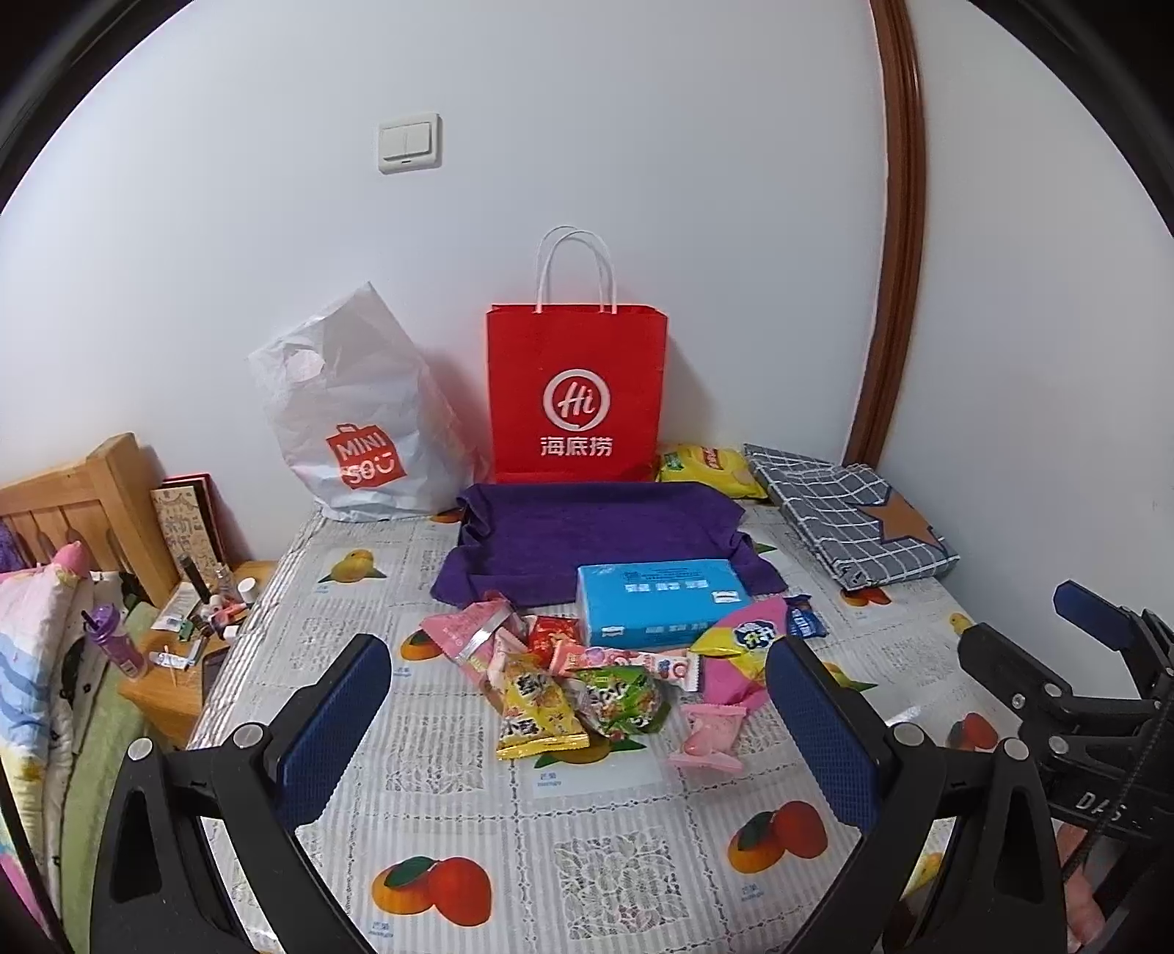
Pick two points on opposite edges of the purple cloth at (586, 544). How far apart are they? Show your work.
True span ~ 34.1 cm
Endpoints: (456, 546), (751, 542)
Apparent span = sqrt((751 - 456)**2 + (546 - 542)**2) = 295 px
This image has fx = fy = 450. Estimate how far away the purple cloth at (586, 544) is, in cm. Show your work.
Depth = focal length * true span / apparent span = 450 * 34.1 / 295 = 52.0 cm
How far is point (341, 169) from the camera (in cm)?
43.1
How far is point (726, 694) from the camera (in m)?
0.33
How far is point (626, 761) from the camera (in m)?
0.30
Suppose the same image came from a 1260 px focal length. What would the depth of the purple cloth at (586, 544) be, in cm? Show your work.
Depth = focal length * true span / apparent span = 1260 * 34.1 / 295 = 145.6 cm
